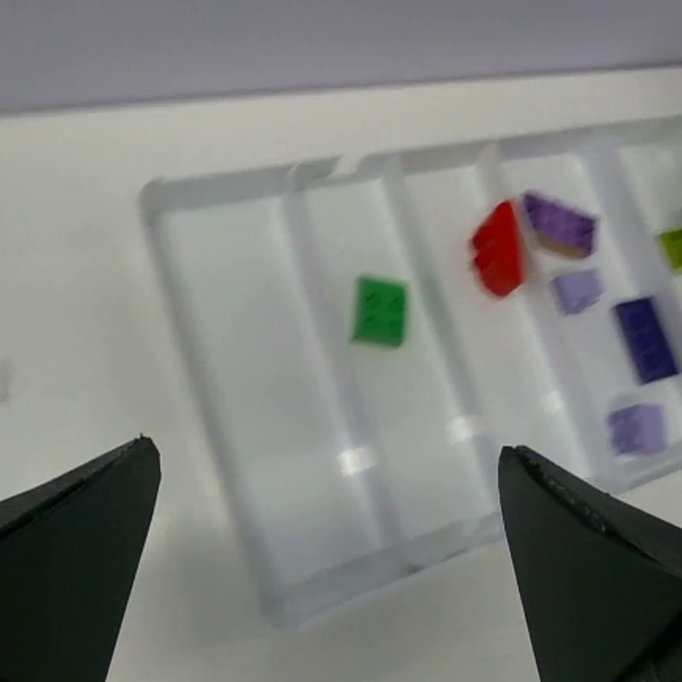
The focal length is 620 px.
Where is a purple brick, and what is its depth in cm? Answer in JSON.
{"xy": [579, 289], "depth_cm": 43.0}
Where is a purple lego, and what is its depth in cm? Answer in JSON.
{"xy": [638, 425], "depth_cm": 41.7}
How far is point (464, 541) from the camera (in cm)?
39.5
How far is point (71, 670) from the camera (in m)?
0.104
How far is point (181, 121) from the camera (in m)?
0.423
